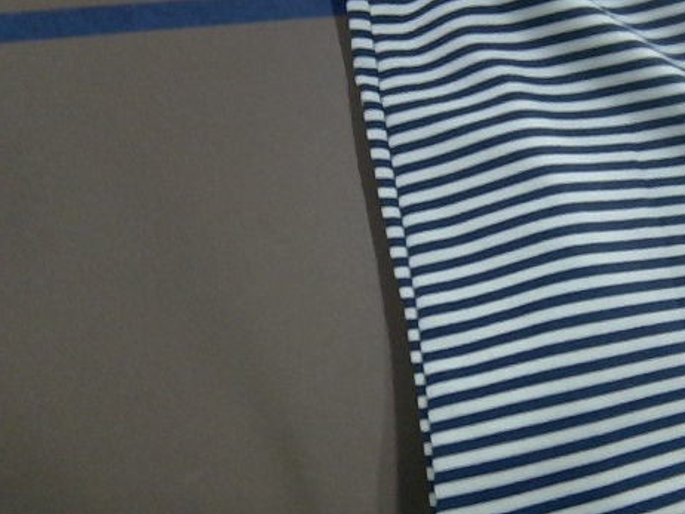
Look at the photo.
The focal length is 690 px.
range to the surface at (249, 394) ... 18.2 centimeters
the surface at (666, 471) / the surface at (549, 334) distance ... 4.8 centimeters
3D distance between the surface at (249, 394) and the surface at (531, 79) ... 12.7 centimeters
